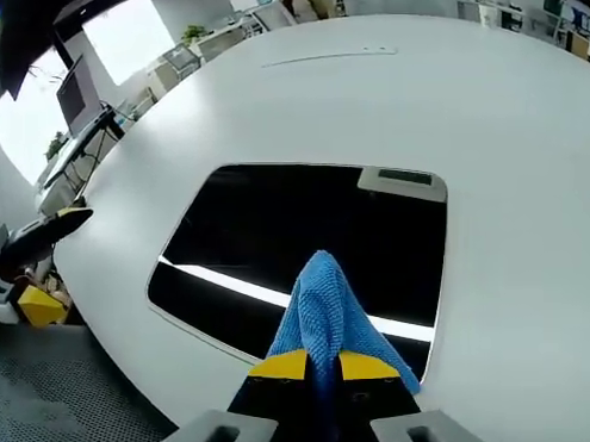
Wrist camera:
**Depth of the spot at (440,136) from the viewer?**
Approx. 19.9 centimetres.

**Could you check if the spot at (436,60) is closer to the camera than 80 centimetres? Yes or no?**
Yes.

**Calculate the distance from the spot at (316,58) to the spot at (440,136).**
Approx. 34.9 centimetres.

